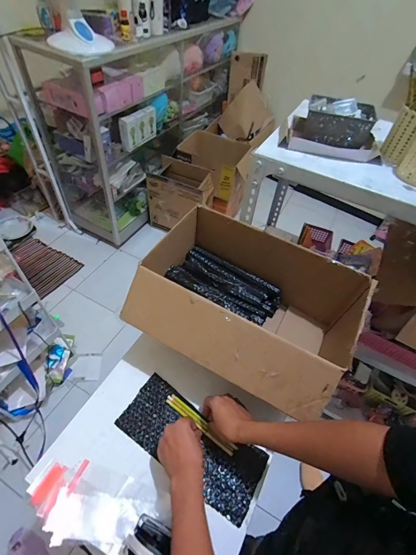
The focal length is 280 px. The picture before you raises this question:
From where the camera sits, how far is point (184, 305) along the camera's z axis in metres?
0.55

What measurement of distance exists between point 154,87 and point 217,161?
52.4 centimetres

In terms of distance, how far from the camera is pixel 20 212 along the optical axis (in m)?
1.88

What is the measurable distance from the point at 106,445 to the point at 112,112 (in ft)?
4.42

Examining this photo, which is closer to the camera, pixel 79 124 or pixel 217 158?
pixel 79 124

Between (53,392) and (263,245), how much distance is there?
114.1cm

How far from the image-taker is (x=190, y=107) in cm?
187.4

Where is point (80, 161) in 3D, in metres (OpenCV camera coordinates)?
(-0.646, -0.589, 1.430)

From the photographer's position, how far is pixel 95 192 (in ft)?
5.14

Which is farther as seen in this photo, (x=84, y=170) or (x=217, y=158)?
(x=217, y=158)

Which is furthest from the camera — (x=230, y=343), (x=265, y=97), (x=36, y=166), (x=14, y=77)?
(x=265, y=97)

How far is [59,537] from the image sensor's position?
465 millimetres

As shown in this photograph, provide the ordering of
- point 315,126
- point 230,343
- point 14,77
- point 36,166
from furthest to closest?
point 36,166
point 14,77
point 315,126
point 230,343

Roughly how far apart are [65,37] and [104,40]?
14.0 cm

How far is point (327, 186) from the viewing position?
57.0 cm

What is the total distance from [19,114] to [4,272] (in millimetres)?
1019

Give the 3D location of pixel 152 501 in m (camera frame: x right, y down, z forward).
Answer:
(-0.102, 0.411, 0.518)

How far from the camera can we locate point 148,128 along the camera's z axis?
1514mm

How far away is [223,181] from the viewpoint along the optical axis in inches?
67.18

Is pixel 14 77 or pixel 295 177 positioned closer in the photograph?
pixel 295 177

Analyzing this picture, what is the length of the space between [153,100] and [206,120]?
0.64m

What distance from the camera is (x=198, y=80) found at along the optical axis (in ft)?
5.96

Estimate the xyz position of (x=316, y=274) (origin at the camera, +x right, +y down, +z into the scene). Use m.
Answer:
(0.260, -0.007, 0.676)
